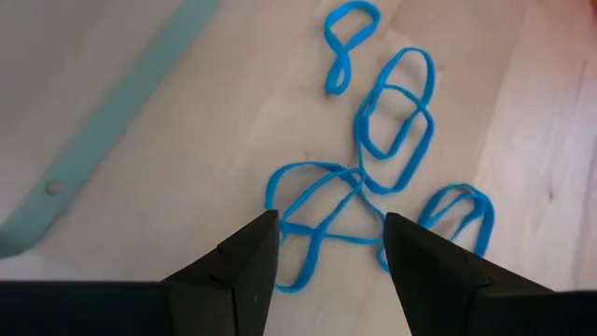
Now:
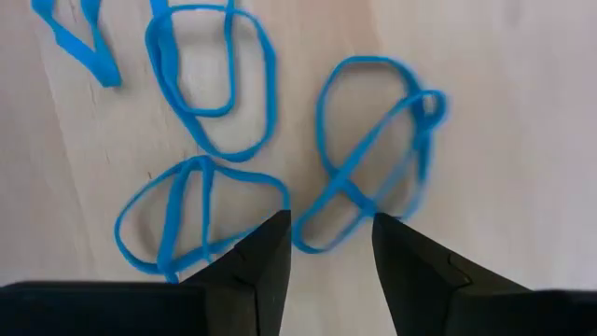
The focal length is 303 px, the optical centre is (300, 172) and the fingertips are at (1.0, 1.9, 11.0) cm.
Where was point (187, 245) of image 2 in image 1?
[307, 220]
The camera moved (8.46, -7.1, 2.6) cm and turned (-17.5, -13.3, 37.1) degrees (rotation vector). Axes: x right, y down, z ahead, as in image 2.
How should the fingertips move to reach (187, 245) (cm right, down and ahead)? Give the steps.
Same point in image 1: (307, 220)
Lens distortion: small
With the camera's turn undone = (307, 220) rotated by (17.5, 13.3, -37.1) degrees = (374, 95)
Disparity in x = 374 - 187 = 187 px
Pixels from centre = 374 - 300 = 74 px
Depth = (focal length * move right - pixels from centre * move ahead) / disparity = (303 * 8.46 - 74 * 2.6) / 187 = (2563.38 - 192.4) / 187 = 2370.98 / 187 = 12.7 cm
Right of the camera = (x - centre x) * depth / focal length = (187 - 300) * 12.7 / 303 = -4.7 cm
Down from the camera = (y - centre y) * depth / focal length = (245 - 172) * 12.7 / 303 = 3.1 cm
Offset = (right, down, depth) - fingertips = (-4.7, 3.1, 12.7) - (1.0, 1.9, 11.0) = (-5.7, 1.2, 1.7) cm
Between the fingers? no
